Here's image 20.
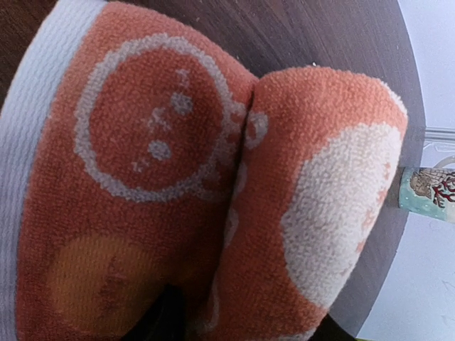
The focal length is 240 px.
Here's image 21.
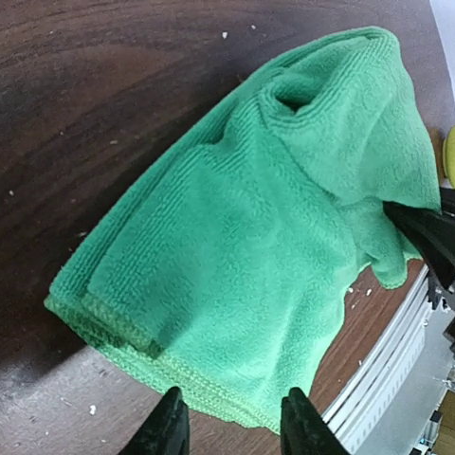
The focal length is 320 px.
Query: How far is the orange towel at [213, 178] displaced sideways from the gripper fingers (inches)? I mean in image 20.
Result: left by 0.3 inches
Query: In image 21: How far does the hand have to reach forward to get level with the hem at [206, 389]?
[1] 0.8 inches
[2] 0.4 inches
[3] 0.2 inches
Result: [1]
